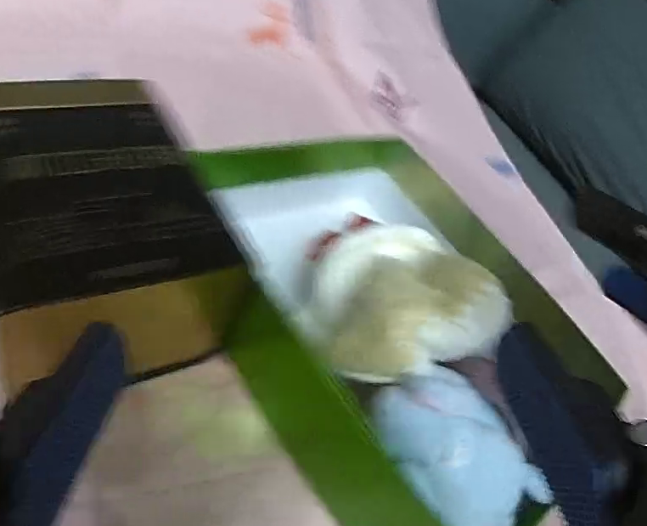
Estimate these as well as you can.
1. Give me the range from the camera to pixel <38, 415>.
around 0.078 meters
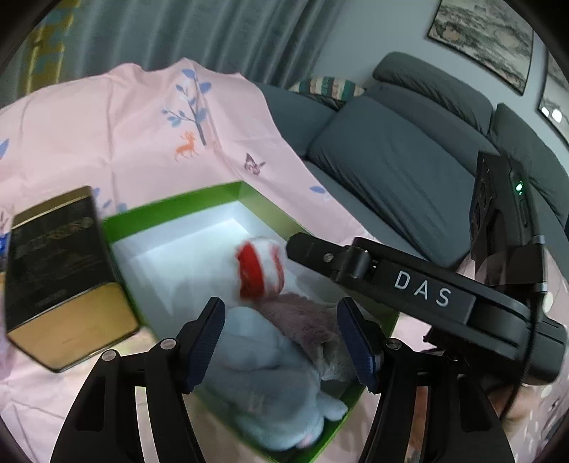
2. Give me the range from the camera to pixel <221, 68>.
around 0.770 meters
